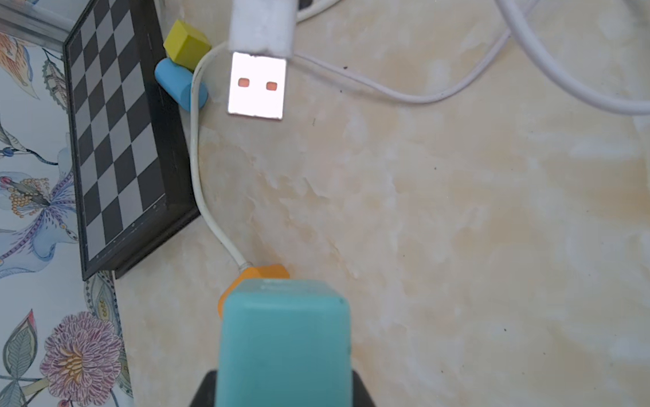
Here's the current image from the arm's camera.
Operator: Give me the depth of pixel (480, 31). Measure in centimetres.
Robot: It's about 22.5 cm away.
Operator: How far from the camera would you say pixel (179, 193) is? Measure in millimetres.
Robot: Somewhere near 332 mm.
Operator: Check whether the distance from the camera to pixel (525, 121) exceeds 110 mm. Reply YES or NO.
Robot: YES
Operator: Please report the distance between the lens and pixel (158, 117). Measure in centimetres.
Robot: 35.3 cm or so.
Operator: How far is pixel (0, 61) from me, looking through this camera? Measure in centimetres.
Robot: Estimated at 48.7 cm.
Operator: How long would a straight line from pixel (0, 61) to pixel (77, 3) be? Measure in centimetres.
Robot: I'd say 14.8 cm.
